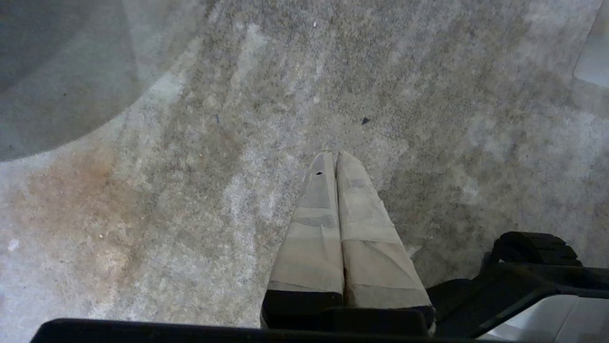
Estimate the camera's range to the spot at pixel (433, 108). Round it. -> Roughly 51 cm.
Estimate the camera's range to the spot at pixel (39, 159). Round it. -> Roughly 54 cm.
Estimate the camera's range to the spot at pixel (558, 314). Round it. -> Roughly 29 cm.
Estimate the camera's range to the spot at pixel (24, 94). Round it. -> Roughly 53 cm.
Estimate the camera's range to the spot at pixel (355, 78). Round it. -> Roughly 51 cm.
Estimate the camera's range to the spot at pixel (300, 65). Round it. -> Roughly 51 cm.
